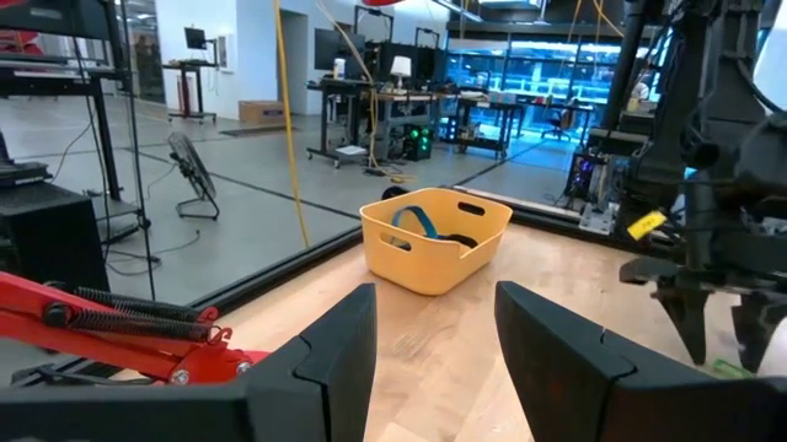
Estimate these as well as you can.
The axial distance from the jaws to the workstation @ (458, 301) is 307 millimeters.
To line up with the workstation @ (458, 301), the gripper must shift right.
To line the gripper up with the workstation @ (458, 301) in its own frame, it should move 59 millimeters to the right and 186 millimeters down.
